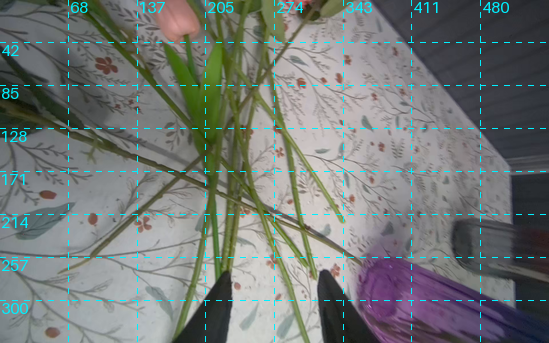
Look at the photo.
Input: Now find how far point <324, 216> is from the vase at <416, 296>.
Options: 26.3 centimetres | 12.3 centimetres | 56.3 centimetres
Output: 12.3 centimetres
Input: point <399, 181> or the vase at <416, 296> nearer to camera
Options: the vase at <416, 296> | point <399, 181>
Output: the vase at <416, 296>
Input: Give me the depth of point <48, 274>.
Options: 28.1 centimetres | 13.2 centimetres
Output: 13.2 centimetres
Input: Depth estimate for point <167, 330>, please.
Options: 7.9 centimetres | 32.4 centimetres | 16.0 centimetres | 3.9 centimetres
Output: 16.0 centimetres
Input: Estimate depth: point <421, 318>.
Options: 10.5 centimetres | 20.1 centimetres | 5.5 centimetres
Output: 20.1 centimetres
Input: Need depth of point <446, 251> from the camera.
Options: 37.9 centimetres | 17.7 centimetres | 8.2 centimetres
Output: 37.9 centimetres
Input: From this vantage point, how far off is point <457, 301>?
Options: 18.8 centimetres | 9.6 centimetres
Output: 18.8 centimetres
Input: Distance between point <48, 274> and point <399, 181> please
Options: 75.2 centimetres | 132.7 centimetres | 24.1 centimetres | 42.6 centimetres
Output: 42.6 centimetres
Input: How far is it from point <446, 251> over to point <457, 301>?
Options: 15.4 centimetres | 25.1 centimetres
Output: 25.1 centimetres
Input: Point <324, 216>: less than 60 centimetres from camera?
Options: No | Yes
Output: Yes
